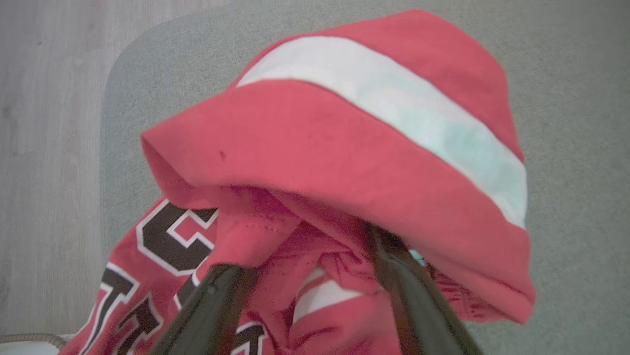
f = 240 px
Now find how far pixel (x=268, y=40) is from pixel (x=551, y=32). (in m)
0.307 m
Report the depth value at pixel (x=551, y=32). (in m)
0.251 m
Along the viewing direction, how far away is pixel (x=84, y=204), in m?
0.565 m
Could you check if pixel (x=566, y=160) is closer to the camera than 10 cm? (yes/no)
no
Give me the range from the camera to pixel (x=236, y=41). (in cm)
28.2 cm
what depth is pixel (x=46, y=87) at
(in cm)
68.9 cm
